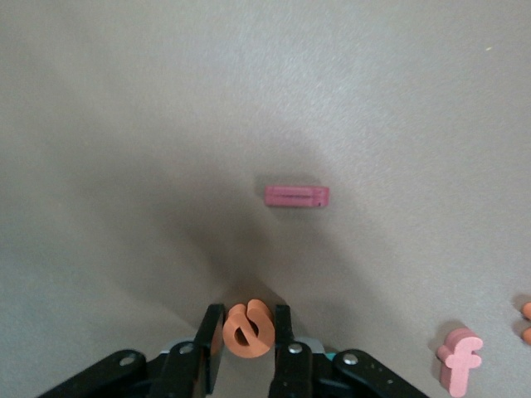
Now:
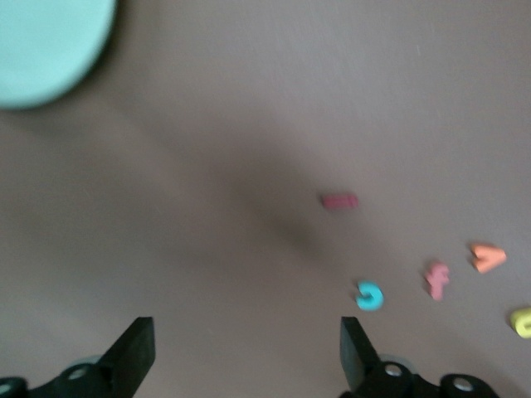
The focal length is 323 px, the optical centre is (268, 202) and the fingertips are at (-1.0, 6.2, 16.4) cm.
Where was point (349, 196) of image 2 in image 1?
[315, 187]
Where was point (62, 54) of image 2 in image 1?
out of view
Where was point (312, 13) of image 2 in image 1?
out of view
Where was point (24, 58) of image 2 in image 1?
out of view
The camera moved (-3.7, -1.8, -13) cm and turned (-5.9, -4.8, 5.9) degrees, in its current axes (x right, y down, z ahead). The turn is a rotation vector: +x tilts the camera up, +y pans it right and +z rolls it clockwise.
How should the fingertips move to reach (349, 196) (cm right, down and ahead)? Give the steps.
Same point in image 1: (315, 187)
Lens distortion: small
With the camera's turn undone = (315, 187) rotated by (5.9, 4.8, -5.9) degrees = (340, 147)
Disparity in y = 147 - 196 = -49 px
Pixels from centre = 147 - 202 = -55 px
Depth = (focal length · move down - pixels from centre · move ahead) / disparity = (323 · (-1.8) - (-55) · (-13)) / (-49) = (-581.4 - 715) / (-49) = -1296.4 / (-49) = 26.5 cm
Right of the camera = (x - centre x) · depth / focal length = (349 - 268) · 26.5 / 323 = 6.6 cm
Down from the camera = (y - centre y) · depth / focal length = (196 - 202) · 26.5 / 323 = -0.5 cm
From the fingertips = (right, down, depth) - fingertips = (6.6, -0.5, 26.5) - (-1.0, 6.2, 16.4) = (7.6, -6.7, 10.1) cm
If I closed now, would that point be between the fingertips? no
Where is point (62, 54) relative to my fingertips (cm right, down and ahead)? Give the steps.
Same point in image 1: out of view, so can't triangulate
Estimated depth ≈ 24.3 cm
Right of the camera ≈ -15.7 cm
Down from the camera ≈ -11.3 cm
From the fingertips = (right, down, depth) - fingertips = (-15.7, -11.3, 24.3) - (-1.0, 6.2, 16.4) = (-14.7, -17.5, 7.9) cm
If I closed now, would that point be between the fingertips? no
